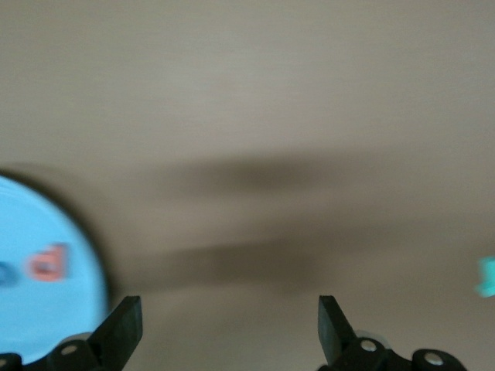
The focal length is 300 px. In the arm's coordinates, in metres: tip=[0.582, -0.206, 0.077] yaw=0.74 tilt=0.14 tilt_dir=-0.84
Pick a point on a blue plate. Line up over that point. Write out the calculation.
Blue plate: at (52, 277)
Going straight down, the gripper lands at: (237, 239)
Offset right in the picture ≈ -0.153 m
Offset up in the picture ≈ -0.027 m
Picture right, in the arm's axes = (cos(yaw), sin(yaw)) = (cos(0.74), sin(0.74)) = (0.738, 0.674)
Picture up, in the arm's axes = (-sin(yaw), cos(yaw)) = (-0.674, 0.738)
Move = offset right · picture right + offset up · picture up = -0.153 · (0.738, 0.674) + (-0.027) · (-0.674, 0.738) = (-0.095, -0.123) m
New position = tip + move = (0.582, -0.206) + (-0.095, -0.123) = (0.487, -0.329) m
Length of the move = √((-0.095)² + (-0.123)²) = 0.155 m
Lined up before the move (within 0.02 m)? 0.155 ≥ 0.02, so no
